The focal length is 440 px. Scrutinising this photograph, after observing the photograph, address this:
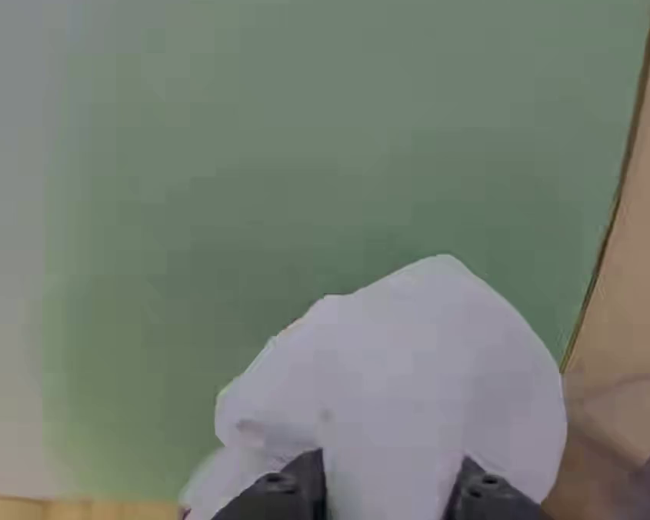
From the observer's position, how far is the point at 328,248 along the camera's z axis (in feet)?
0.833

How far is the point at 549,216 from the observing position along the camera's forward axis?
253 millimetres

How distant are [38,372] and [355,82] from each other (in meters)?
0.308

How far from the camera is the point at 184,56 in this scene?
7.37 inches

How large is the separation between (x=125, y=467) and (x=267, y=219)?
0.301m

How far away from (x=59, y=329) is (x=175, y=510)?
25.9cm

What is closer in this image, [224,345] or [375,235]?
[375,235]

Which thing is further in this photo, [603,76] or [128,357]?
[128,357]

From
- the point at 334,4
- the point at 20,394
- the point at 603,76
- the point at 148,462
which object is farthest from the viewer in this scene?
the point at 148,462

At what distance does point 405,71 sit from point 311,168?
0.227 ft

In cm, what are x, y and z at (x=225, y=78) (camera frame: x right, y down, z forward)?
(-4.9, -8.6, 19.6)

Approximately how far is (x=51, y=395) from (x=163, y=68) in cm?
27.2

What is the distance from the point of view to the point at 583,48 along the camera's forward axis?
0.630 ft

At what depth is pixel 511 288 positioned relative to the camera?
284 mm

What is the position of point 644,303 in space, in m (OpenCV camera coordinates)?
(0.318, 0.042, 0.357)

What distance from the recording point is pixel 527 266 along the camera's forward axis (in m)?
0.274

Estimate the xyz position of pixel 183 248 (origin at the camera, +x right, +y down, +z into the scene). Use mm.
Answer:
(-82, -7, 246)

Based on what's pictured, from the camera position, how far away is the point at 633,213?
11.08 inches

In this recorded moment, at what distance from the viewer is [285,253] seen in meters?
0.254

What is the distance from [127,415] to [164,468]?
85 millimetres

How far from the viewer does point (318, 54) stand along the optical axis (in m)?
0.192

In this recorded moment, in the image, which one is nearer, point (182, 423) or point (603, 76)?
point (603, 76)

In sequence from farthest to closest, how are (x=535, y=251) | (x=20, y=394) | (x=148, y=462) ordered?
(x=148, y=462) > (x=20, y=394) > (x=535, y=251)
